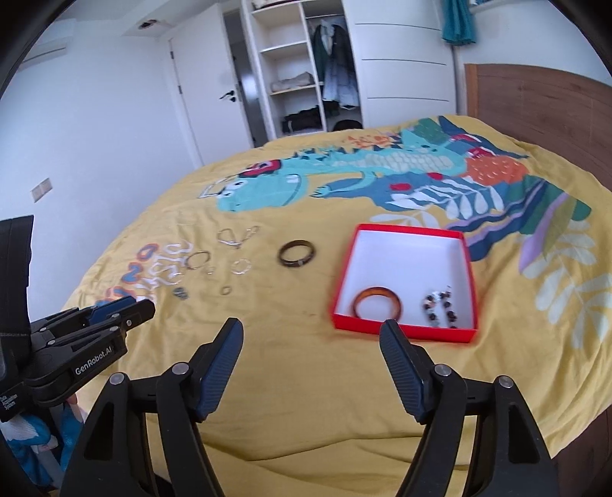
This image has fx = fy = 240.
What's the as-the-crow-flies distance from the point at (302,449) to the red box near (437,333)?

217 millimeters.

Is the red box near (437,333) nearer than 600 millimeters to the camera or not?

Yes.

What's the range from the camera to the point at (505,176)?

470 millimeters.

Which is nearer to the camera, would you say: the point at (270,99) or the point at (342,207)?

The point at (342,207).

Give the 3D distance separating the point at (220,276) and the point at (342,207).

329 millimeters.

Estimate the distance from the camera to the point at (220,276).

460 millimeters.

